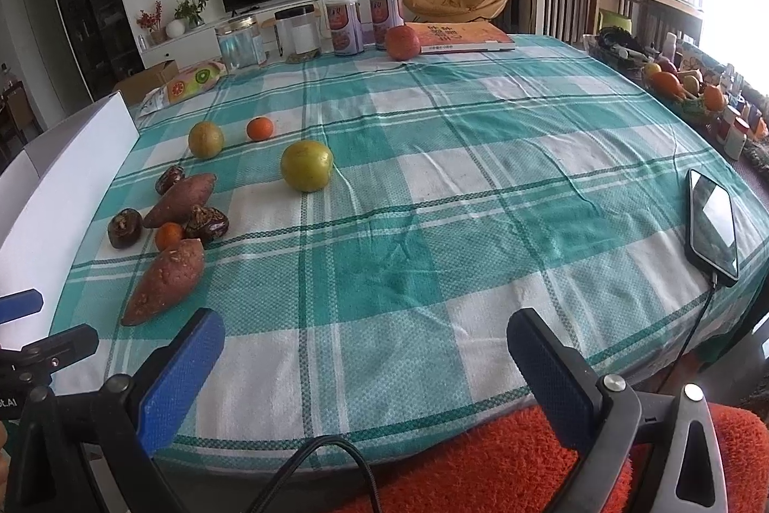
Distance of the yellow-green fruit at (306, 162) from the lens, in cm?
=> 29.6
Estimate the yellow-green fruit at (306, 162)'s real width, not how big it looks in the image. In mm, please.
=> 49
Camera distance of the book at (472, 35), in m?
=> 0.594
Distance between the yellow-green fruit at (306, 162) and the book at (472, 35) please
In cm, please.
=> 51.8
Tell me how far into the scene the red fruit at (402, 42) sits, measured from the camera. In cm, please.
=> 53.9
